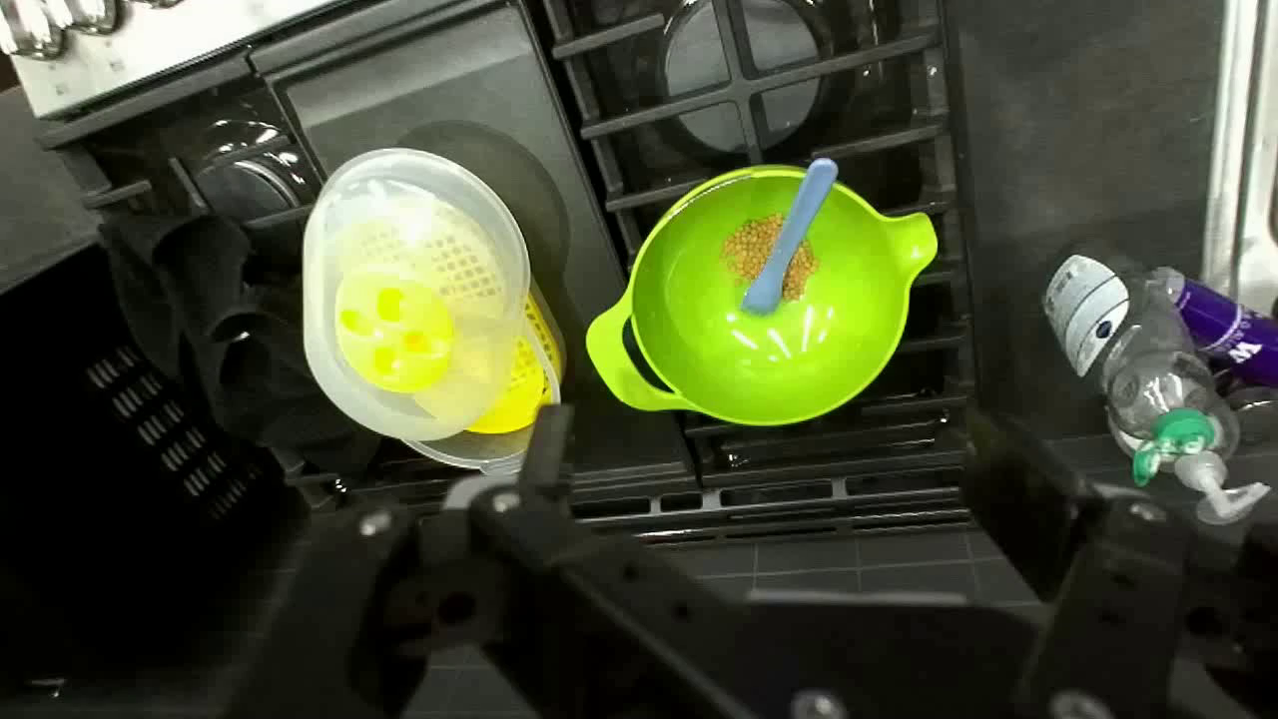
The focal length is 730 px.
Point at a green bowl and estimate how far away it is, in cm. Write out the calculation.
Position in the image: (849, 319)
Edge pixels: (701, 413), (835, 177)
Size in pixels = √((835 − 701)² + (413 − 177)²) = 271 px
Actual size ≈ 18.6 cm
Distance = focal length × actual size / size in pixels = 730 × 18.6 / 271 = 50.1 cm
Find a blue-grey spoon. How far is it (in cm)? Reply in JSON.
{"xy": [793, 239], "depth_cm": 49.0}
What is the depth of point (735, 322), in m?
0.56
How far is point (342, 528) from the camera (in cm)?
10.4
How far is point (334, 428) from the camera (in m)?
0.70
